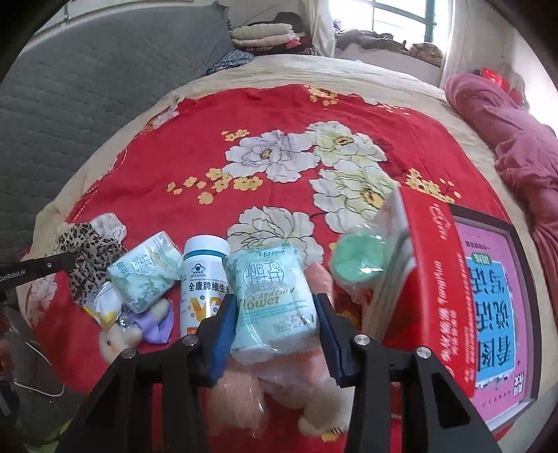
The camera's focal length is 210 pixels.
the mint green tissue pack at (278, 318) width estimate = 4.0 cm
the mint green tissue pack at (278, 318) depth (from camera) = 10.3 cm
